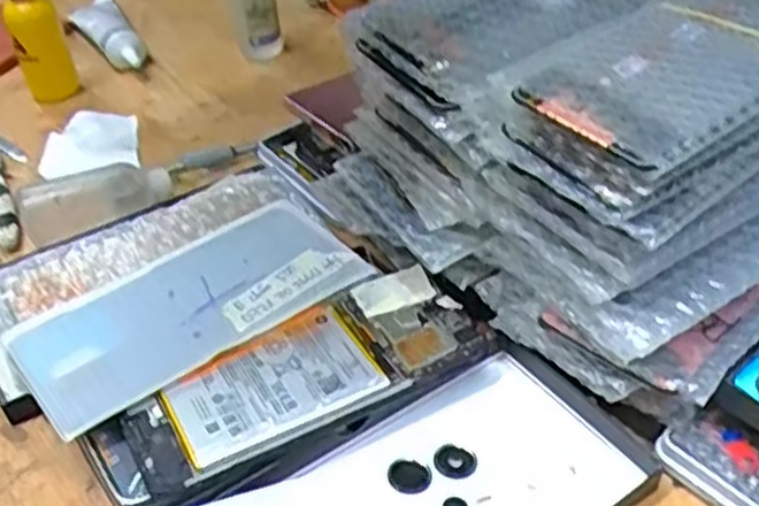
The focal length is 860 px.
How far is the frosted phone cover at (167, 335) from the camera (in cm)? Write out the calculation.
Edges: (29, 391), (327, 228)
Physical size ≈ 17.0 cm
Size in the image = √((327 − 29)² + (391 − 228)²) = 340 px
Depth = focal length × physical size / size in the image = 860 × 17.0 / 340 = 43.0 cm
